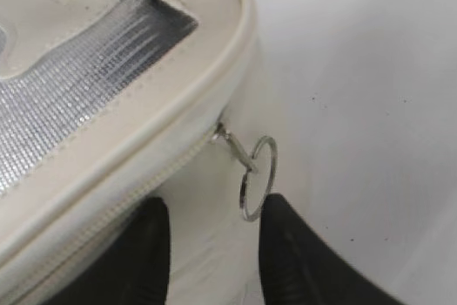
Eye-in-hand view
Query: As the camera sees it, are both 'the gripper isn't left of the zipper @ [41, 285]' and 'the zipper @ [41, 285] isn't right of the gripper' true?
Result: Yes
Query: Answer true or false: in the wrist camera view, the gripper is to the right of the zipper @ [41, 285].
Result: True
